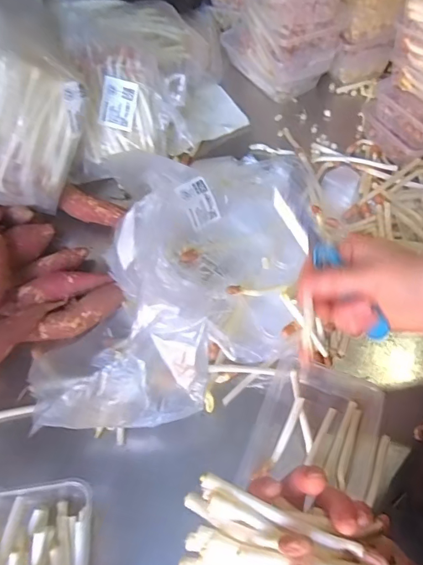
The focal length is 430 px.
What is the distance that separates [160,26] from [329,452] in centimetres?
60.7

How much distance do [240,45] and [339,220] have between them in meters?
0.373

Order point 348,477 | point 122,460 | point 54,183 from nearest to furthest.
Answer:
1. point 348,477
2. point 122,460
3. point 54,183

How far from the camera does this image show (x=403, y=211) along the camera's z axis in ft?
1.757

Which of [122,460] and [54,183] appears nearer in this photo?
[122,460]

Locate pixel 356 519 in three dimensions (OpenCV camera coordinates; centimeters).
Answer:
(9.0, 14.3, 26.0)

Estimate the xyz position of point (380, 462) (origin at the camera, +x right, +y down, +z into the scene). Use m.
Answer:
(0.170, 0.176, 0.416)

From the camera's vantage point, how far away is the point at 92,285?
51.5 cm

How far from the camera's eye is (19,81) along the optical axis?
1.538 ft

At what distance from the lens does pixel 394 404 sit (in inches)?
17.64

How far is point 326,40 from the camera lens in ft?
1.878

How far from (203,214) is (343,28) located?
34.2 centimetres

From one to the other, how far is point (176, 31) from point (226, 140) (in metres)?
0.170

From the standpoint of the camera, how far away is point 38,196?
0.532 metres

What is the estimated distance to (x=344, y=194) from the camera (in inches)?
21.98

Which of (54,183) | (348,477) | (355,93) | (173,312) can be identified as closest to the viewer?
(173,312)

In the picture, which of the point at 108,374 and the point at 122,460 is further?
the point at 122,460

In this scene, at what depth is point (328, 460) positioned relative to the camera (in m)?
0.421

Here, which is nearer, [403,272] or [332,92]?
[403,272]

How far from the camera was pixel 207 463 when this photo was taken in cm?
45.3

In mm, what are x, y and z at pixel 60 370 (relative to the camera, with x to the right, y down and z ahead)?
(-143, 84, 459)

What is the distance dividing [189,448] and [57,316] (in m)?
0.199

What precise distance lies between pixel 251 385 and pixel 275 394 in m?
0.027
